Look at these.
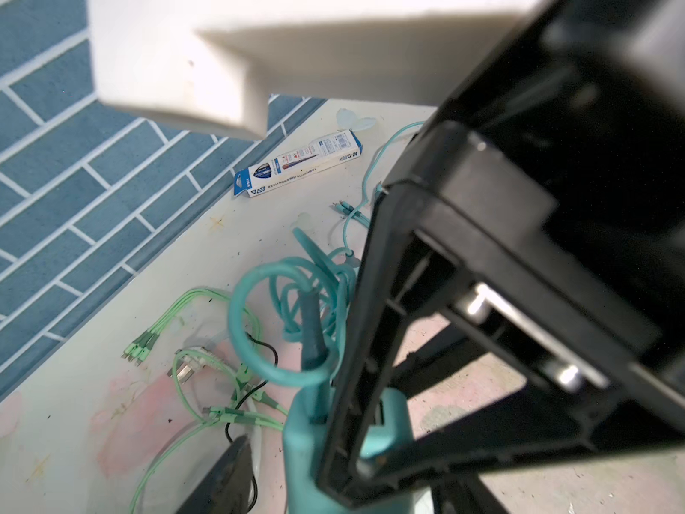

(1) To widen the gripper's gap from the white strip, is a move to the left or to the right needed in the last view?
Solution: right
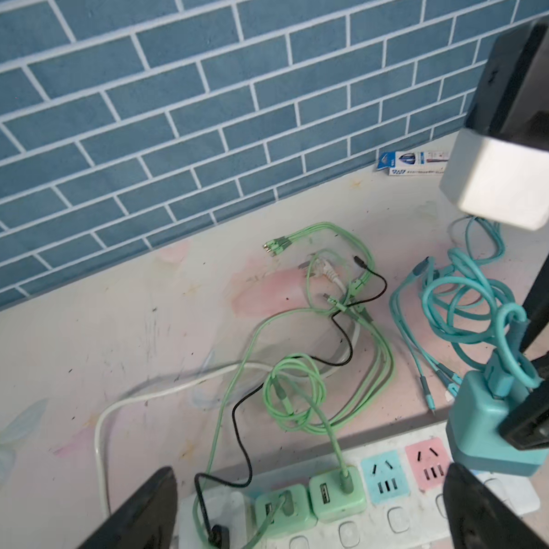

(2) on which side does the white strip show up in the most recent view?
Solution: right
